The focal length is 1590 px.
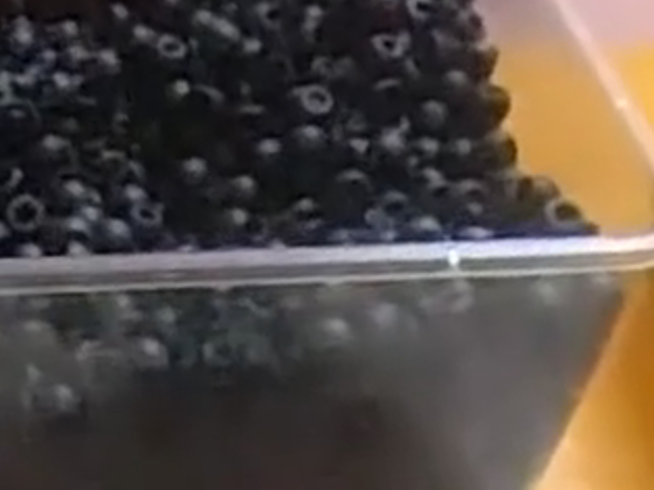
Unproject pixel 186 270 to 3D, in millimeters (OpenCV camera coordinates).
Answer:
(-37, 6, 416)

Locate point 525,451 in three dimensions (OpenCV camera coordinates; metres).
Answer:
(0.062, 0.065, 0.504)

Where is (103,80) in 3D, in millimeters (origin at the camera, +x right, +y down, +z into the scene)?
(-82, -61, 586)

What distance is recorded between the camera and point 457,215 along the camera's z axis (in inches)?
21.34

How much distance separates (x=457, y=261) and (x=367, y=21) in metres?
0.192

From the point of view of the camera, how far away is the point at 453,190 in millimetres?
546

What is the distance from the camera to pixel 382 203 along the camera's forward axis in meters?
0.555

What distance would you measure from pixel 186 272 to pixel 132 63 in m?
0.196

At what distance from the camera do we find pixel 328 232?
1.757 ft

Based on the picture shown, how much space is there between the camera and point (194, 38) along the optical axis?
1.974ft

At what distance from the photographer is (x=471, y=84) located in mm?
575

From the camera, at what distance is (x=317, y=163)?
1.872 ft

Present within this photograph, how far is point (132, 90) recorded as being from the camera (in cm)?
58.8

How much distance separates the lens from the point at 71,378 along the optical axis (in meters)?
0.459

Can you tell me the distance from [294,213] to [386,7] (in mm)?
91
